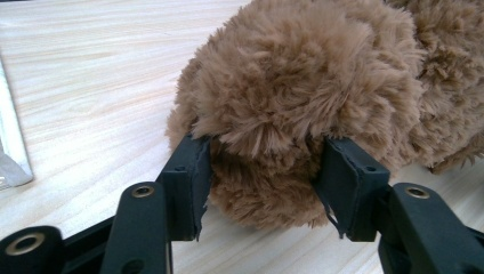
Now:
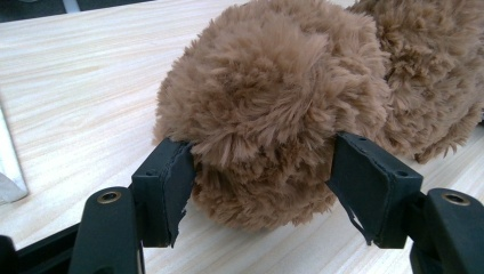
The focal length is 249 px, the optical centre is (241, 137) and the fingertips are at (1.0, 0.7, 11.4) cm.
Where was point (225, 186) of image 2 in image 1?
[246, 179]
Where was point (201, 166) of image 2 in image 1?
[222, 157]
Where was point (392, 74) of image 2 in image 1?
[422, 76]
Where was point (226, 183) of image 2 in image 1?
[248, 176]
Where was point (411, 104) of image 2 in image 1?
[439, 109]
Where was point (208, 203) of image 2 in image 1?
[225, 197]
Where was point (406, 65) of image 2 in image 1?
[439, 67]
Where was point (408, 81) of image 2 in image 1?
[438, 84]
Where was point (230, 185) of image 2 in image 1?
[251, 178]
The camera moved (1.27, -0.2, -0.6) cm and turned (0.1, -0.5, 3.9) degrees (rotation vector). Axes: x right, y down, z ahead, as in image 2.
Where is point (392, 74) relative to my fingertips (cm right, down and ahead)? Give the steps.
In image 1: (422, 76)
Lens distortion: small
With the camera's turn undone = (422, 76) rotated by (-0.1, 0.5, -3.9) degrees = (421, 64)
Disparity in x = 421 - 392 = 29 px
Pixels from centre = 421 - 241 = 180 px
Depth = (focal length · move right - pixels from centre · move ahead) / disparity = (249 · 1.27 - 180 · (-0.6)) / 29 = (316.23 - (-108)) / 29 = 424.23 / 29 = 14.6 cm
Right of the camera = (x - centre x) · depth / focal length = (392 - 241) · 14.6 / 249 = 8.9 cm
Down from the camera = (y - centre y) · depth / focal length = (74 - 137) · 14.6 / 249 = -3.7 cm
From the fingertips = (right, down, depth) - fingertips = (8.9, -3.7, 14.6) - (1.0, 0.7, 11.4) = (7.9, -4.4, 3.2) cm
Between the fingers? no
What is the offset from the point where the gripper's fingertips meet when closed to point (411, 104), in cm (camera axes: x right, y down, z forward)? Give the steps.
In image 1: (439, 109)
Lens distortion: small
With the camera's turn undone = (439, 109) rotated by (-0.1, 0.5, -3.9) degrees = (440, 96)
Disparity in x = 440 - 411 = 29 px
Pixels from centre = 440 - 241 = 199 px
Depth = (focal length · move right - pixels from centre · move ahead) / disparity = (249 · 1.27 - 199 · (-0.6)) / 29 = (316.23 - (-119.4)) / 29 = 435.63 / 29 = 15.0 cm
Right of the camera = (x - centre x) · depth / focal length = (411 - 241) · 15.0 / 249 = 10.2 cm
Down from the camera = (y - centre y) · depth / focal length = (104 - 137) · 15.0 / 249 = -2.0 cm
From the fingertips = (right, down, depth) - fingertips = (10.2, -2.0, 15.0) - (1.0, 0.7, 11.4) = (9.2, -2.7, 3.6) cm
Between the fingers? no
